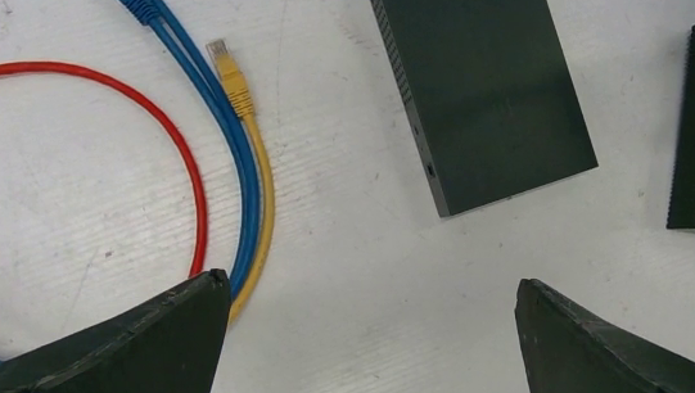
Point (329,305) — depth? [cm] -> It's about 33.2cm away.
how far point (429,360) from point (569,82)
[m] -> Somewhere around 0.190m.
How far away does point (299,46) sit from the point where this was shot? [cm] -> Roughly 34.3cm.
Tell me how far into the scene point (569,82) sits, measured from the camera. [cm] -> Close to 33.3cm.
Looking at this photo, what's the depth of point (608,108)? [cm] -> Estimated at 36.1cm.
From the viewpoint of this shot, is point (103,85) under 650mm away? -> Yes
